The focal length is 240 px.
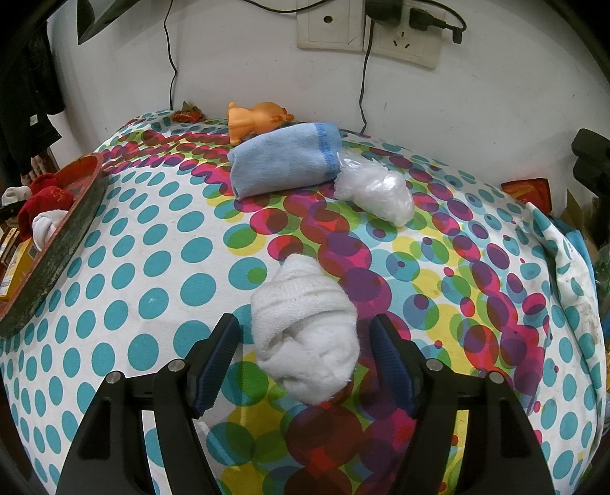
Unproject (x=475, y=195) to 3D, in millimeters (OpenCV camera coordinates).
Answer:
(192, -71, 205)

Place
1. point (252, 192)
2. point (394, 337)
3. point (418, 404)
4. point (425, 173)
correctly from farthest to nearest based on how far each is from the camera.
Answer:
point (425, 173) → point (252, 192) → point (394, 337) → point (418, 404)

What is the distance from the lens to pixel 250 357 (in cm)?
11.3

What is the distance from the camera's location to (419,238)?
0.537ft

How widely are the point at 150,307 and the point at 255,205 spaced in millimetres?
112

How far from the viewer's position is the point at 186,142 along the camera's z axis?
0.895 ft

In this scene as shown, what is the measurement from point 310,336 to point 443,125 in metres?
0.28

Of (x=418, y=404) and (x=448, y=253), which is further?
(x=448, y=253)

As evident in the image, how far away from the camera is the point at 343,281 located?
0.14 meters

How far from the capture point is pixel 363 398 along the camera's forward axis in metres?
0.10

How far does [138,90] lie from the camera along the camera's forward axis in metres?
0.34

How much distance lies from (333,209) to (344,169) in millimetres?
35

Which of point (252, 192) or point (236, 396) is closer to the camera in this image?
point (236, 396)

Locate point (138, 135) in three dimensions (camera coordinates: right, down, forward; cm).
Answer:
(-29.0, -21.7, 29.5)

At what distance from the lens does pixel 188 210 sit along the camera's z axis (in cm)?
18.4

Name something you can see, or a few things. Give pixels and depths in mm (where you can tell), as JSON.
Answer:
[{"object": "rolled blue towel", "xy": [284, 162], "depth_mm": 173}, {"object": "rolled white sock", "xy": [305, 327], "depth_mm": 91}, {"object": "clear plastic bag", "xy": [376, 192]}, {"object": "orange toy", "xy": [255, 118], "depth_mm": 236}, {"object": "dotted cloth", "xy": [152, 266], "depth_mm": 148}]

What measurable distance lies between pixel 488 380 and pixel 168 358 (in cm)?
15.4

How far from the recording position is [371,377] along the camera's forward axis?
0.346 feet
